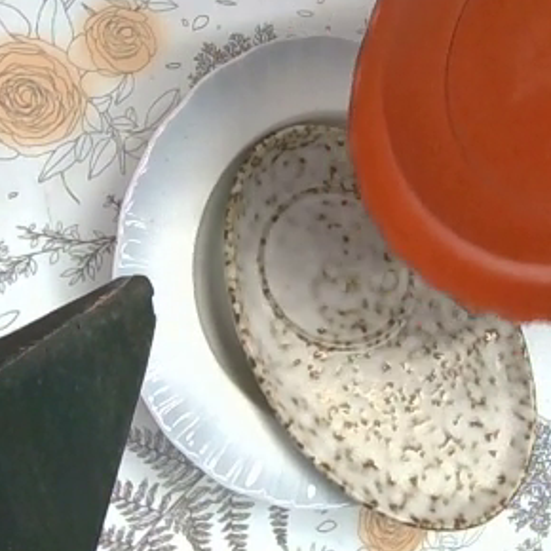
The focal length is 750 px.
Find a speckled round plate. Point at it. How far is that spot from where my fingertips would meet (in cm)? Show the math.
Where the fingertips would meet: at (369, 296), depth: about 14.9 cm
Speckled round plate: at (401, 390), depth: about 29.9 cm
Forward = object depth - fingertip depth = 29.9 - 14.9 = 15.0 cm
Right of the fingertips: about 1.1 cm
Down from the fingertips: about 5.6 cm
Straight-line distance = sqrt(forward^2 + right^2 + down^2) = sqrt(15.0^2 + 1.1^2 + 5.6^2) = 16.0 cm
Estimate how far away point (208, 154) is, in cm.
26.8
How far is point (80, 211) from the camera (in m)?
0.27
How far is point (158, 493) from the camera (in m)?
0.28
